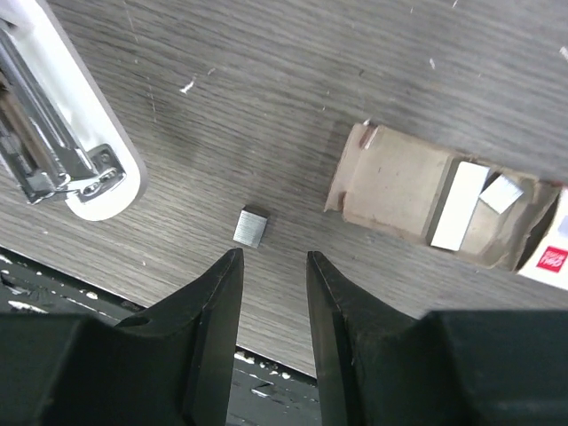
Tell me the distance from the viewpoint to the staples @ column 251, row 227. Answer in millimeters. 157 millimeters
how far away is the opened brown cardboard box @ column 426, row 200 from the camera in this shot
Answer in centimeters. 15.0 centimeters
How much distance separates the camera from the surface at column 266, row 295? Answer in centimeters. 17.4 centimeters
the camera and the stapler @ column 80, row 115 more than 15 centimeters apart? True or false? false
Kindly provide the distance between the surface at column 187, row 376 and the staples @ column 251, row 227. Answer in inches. 3.9 inches
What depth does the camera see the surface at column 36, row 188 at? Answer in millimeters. 96 millimeters
